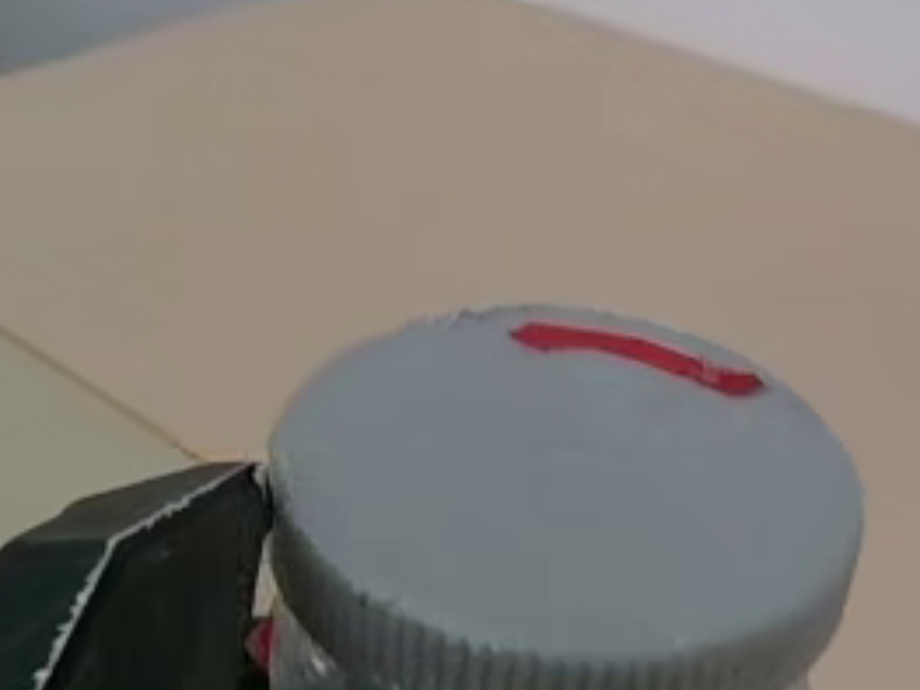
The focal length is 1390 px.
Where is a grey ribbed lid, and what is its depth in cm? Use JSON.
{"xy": [561, 513], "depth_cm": 9.2}
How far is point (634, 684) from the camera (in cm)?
8.2
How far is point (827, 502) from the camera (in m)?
0.097
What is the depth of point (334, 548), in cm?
8.9
